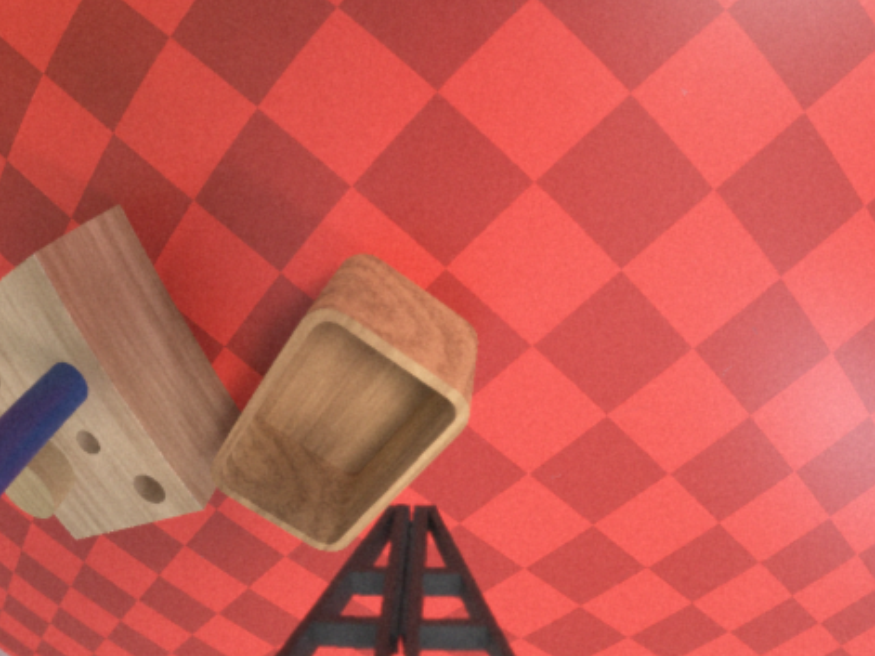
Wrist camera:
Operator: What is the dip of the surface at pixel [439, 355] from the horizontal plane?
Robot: 90 deg
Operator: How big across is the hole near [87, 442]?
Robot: 1.1 centimetres
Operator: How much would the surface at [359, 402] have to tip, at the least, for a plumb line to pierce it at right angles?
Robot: 0 deg
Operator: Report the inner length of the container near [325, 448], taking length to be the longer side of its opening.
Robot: 8.2 centimetres
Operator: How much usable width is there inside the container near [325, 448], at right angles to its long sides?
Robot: 4.9 centimetres
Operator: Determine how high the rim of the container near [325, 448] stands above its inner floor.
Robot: 4.1 centimetres
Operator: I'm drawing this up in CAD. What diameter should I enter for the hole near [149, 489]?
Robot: 1.4 centimetres
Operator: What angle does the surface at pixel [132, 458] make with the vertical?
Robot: 90 deg
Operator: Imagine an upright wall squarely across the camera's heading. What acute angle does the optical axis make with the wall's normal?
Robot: 63 deg
